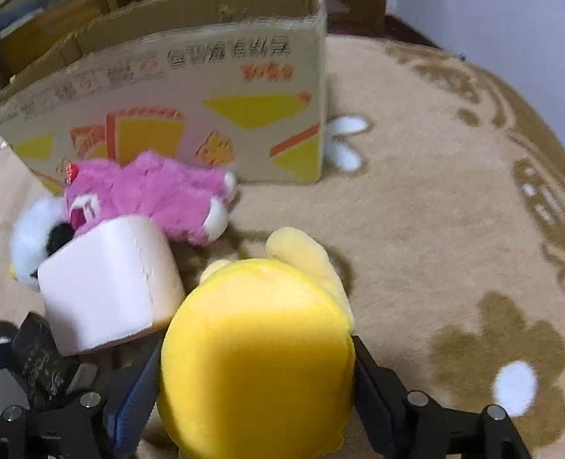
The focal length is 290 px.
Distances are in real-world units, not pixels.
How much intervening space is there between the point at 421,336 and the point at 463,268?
2.09 inches

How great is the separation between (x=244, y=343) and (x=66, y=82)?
0.16 m

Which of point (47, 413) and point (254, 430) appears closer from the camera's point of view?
point (47, 413)

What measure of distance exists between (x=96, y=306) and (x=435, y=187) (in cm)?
21.0

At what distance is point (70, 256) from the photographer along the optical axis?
108mm

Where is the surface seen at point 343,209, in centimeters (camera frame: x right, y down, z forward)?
(3.7, -1.3, 17.7)

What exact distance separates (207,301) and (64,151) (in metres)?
0.17

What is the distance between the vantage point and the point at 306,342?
91 mm

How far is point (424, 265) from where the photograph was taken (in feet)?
0.51

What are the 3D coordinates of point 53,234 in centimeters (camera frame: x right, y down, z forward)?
(-13.8, -0.1, 13.9)

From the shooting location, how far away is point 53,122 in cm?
14.0

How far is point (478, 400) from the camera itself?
0.11 meters

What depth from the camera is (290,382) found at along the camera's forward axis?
87 mm

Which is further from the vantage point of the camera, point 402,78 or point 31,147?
point 402,78

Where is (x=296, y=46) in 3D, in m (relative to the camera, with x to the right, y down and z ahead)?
(0.008, -0.080, 0.111)

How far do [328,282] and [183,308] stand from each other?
5.5 cm

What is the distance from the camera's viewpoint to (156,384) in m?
0.09

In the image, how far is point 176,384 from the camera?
0.281 ft

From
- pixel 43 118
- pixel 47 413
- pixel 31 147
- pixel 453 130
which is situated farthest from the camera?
pixel 453 130

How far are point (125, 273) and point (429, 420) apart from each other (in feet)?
0.39

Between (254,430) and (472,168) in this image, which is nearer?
(254,430)

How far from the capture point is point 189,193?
0.14 metres

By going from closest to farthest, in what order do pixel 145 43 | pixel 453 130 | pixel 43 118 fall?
pixel 145 43 < pixel 43 118 < pixel 453 130
